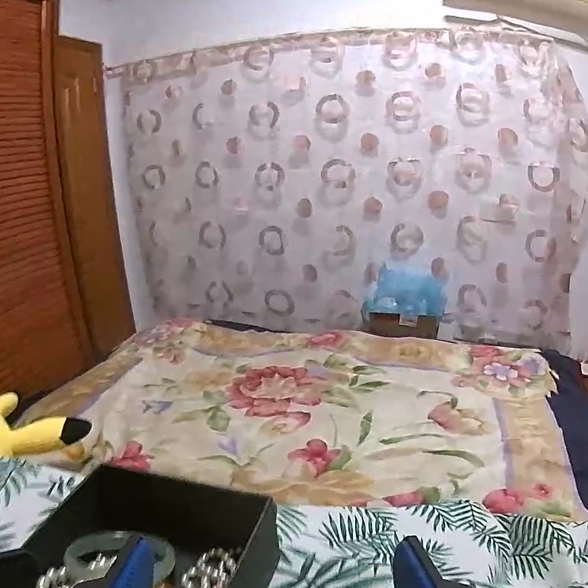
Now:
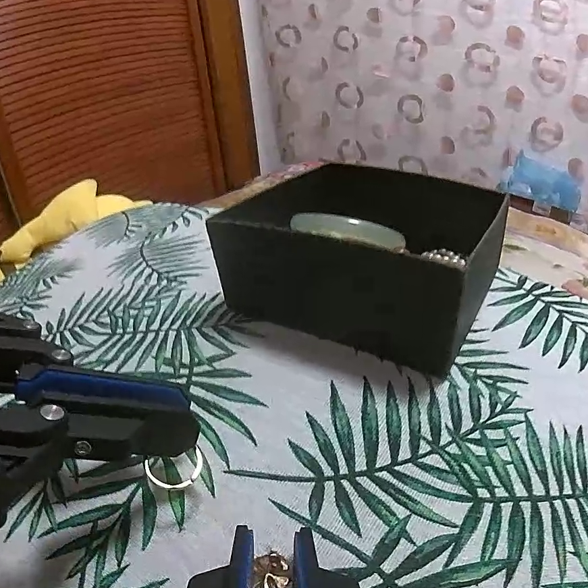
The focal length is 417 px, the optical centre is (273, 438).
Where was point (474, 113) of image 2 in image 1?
[333, 234]
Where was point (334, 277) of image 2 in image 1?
out of view
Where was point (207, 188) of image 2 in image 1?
[75, 357]
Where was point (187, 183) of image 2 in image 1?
[54, 357]
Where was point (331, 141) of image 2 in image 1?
[199, 285]
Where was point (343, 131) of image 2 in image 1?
[209, 274]
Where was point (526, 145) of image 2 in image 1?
[388, 256]
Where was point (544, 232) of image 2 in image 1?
[408, 355]
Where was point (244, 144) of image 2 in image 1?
[116, 299]
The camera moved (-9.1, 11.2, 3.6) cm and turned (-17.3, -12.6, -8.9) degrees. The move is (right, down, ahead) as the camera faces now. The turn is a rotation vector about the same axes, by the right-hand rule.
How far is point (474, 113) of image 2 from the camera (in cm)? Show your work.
Match in image 1: (333, 234)
Lens distortion: too large to triangulate
Depth by eye ≈ 125.3 cm
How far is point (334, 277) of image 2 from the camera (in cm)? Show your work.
Match in image 1: out of view, so can't triangulate
Depth by eye ≈ 16.8 cm
